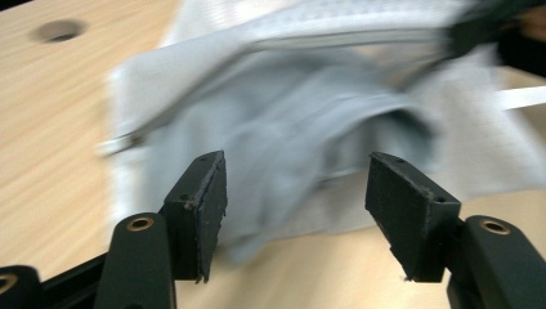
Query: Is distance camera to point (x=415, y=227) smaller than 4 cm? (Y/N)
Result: N.
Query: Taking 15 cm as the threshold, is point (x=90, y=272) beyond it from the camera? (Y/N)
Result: N.
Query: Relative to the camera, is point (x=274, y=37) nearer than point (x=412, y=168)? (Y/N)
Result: N.
